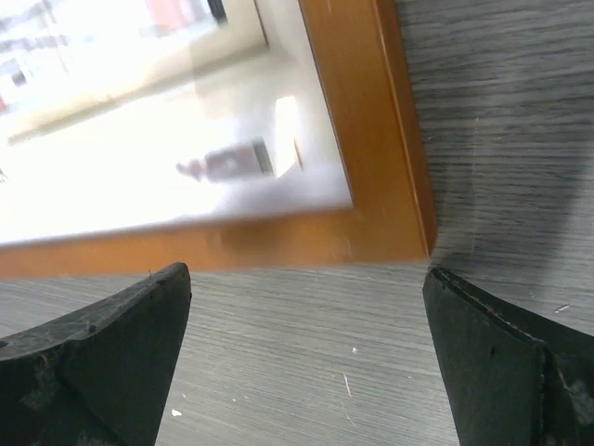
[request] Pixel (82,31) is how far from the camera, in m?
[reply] 0.165 m
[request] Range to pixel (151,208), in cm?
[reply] 19.6 cm
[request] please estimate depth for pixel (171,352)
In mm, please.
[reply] 132 mm
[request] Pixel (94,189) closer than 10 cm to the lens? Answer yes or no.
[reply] no
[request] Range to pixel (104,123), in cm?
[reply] 18.6 cm
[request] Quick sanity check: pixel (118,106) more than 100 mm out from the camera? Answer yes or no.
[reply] yes
